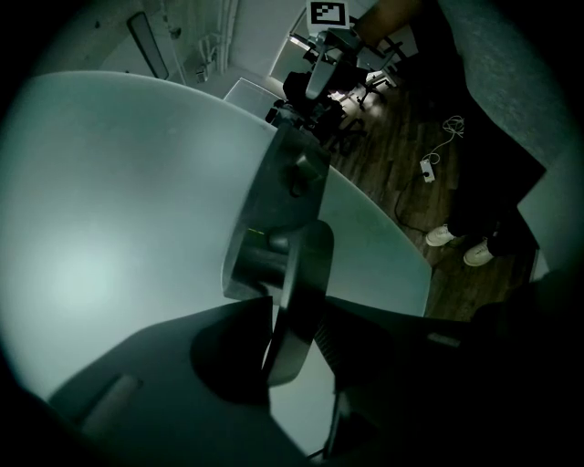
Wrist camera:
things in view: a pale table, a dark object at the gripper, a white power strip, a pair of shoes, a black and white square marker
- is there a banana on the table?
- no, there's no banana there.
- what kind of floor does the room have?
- it's a dark floor that looks like wood planks.
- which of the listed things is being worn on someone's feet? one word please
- shoes
- Camera distance of the point at (408,173), in metres? Answer in JSON.
- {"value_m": 0.89}
